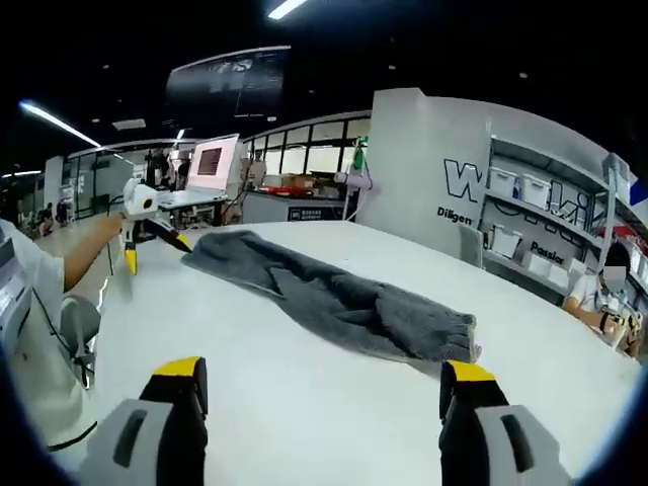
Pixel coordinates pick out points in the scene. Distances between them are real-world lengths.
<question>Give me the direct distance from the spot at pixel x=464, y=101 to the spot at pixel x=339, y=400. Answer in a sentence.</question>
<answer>The segment joining the spot at pixel x=464, y=101 and the spot at pixel x=339, y=400 has a length of 123.4 inches.</answer>
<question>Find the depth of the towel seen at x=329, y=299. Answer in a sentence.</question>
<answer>Seen from the camera, the towel seen at x=329, y=299 lies at a depth of 14.5 inches.</answer>
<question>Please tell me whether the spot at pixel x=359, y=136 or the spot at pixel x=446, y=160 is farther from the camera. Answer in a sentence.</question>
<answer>Measured from the camera, the farther of the spot at pixel x=359, y=136 and the spot at pixel x=446, y=160 is the spot at pixel x=359, y=136.</answer>
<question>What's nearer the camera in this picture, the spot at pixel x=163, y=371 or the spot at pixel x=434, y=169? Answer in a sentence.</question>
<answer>From the camera's viewpoint, the closer of the spot at pixel x=163, y=371 and the spot at pixel x=434, y=169 is the spot at pixel x=163, y=371.</answer>
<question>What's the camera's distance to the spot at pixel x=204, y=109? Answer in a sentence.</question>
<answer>In this image, the depth of the spot at pixel x=204, y=109 is roughly 23.0 inches.</answer>
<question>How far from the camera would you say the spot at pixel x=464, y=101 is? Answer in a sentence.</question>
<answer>The photo places the spot at pixel x=464, y=101 at a depth of 66.1 inches.</answer>
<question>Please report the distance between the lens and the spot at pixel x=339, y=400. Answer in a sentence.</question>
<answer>The spot at pixel x=339, y=400 lies at roughly 7.7 inches from the camera.</answer>
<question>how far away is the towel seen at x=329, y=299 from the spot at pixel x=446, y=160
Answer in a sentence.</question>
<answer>The estimated distance from the towel seen at x=329, y=299 to the spot at pixel x=446, y=160 is 103.3 inches.</answer>
